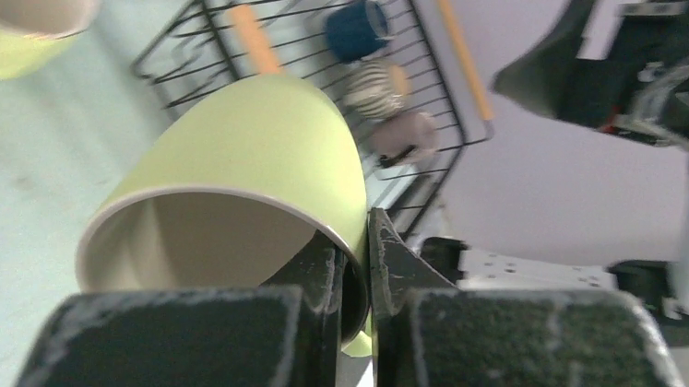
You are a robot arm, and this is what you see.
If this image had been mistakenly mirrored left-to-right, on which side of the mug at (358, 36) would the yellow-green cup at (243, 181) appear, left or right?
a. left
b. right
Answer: b
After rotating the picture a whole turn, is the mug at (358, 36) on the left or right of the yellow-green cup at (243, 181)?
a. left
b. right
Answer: b
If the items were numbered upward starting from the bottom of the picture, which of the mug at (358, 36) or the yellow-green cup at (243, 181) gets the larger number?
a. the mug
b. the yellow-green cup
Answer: a
